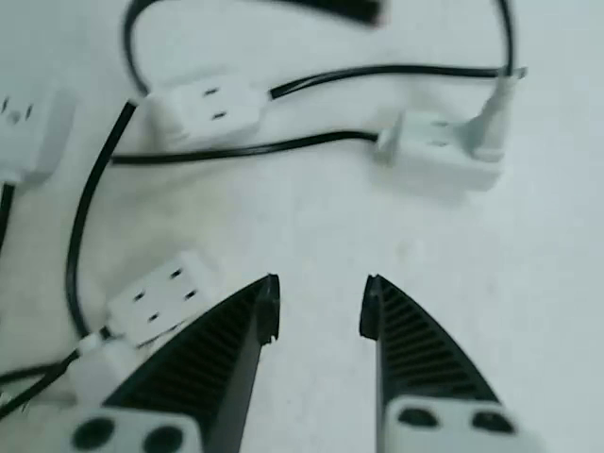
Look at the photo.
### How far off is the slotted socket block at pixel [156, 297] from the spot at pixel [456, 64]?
Estimated: 7.5 inches.

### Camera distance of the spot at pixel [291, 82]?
It's 8.5 inches away.

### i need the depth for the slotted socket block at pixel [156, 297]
It's about 8.2 inches away.

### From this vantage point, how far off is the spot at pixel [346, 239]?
It's about 8.6 inches away.

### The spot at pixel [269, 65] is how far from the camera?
Around 8.6 inches.

